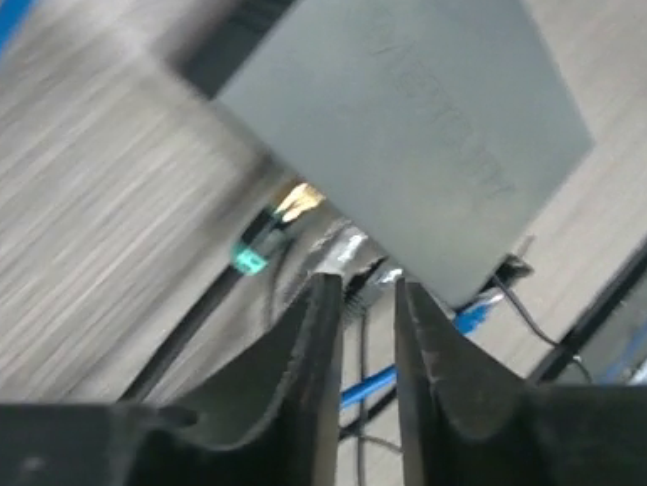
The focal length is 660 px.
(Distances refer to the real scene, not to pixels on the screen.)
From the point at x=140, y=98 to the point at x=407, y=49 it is 0.083 meters.
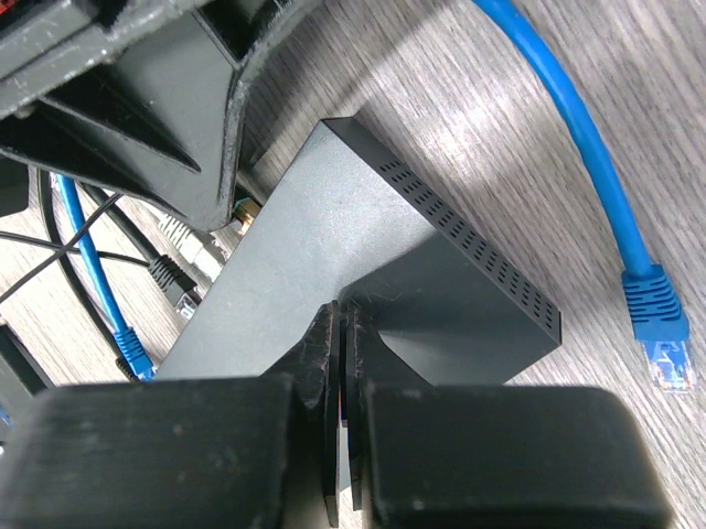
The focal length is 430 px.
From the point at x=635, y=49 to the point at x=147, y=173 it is 0.144 meters.
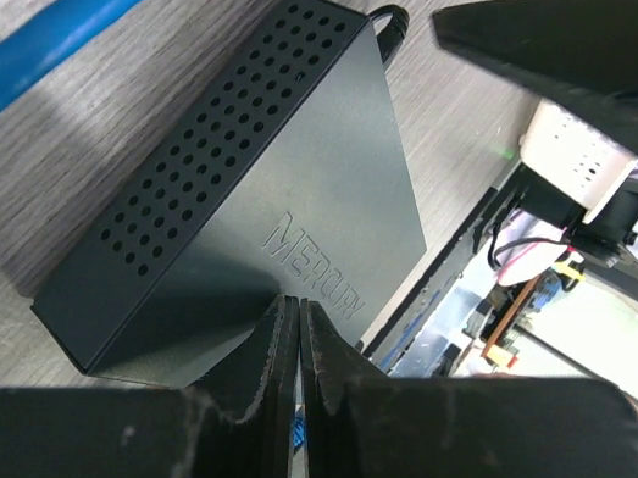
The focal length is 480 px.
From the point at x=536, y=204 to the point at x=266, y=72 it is 0.496 meters.
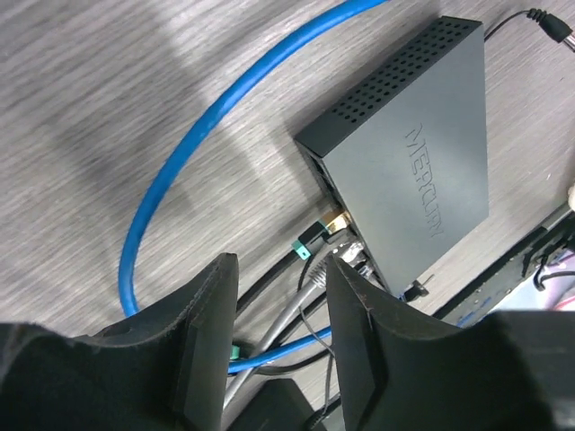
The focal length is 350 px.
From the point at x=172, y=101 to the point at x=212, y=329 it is 0.087 meters.
